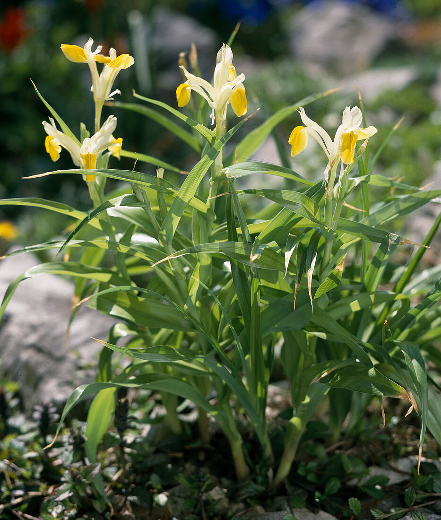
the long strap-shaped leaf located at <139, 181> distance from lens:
546 millimeters.
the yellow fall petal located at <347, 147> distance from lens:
514 millimeters.
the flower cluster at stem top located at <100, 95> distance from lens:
577 millimeters.
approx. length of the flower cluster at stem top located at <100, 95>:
112 millimeters.
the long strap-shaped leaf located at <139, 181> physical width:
26 millimeters.
